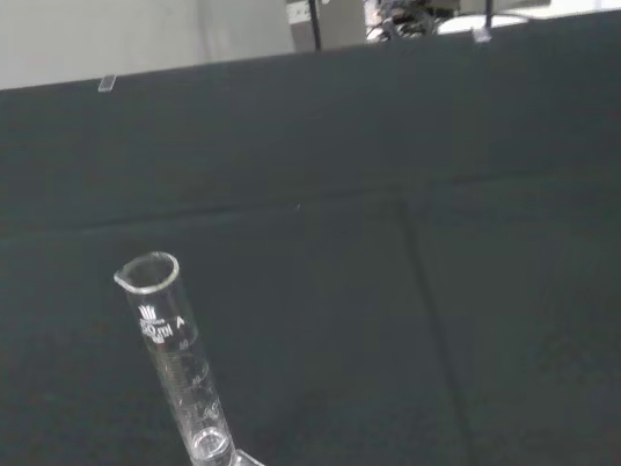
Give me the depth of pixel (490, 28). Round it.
0.93 m
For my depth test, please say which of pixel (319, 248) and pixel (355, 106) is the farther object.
pixel (355, 106)
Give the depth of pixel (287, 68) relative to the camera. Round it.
0.91 m
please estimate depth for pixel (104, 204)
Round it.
0.72 m
